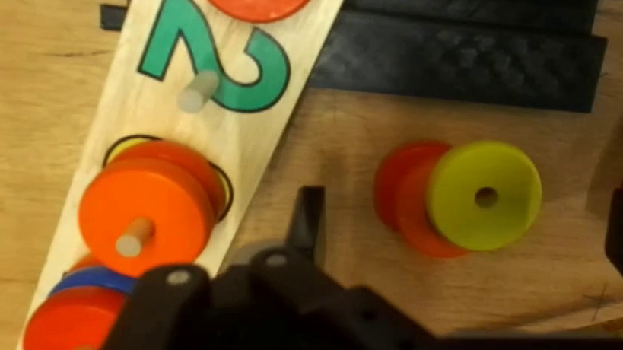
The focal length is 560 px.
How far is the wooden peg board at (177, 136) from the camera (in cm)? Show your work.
Real size ≈ 5.2 cm
Endpoints: (97, 109), (266, 166)
Apparent size = sqrt((266 - 97)^2 + (166 - 109)^2) = 178 px
Distance from the camera = focal length * real size / apparent size = 560 * 5.2 / 178 = 16.4 cm
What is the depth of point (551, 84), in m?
0.18
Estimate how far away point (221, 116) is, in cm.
16.8
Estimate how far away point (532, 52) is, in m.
0.18
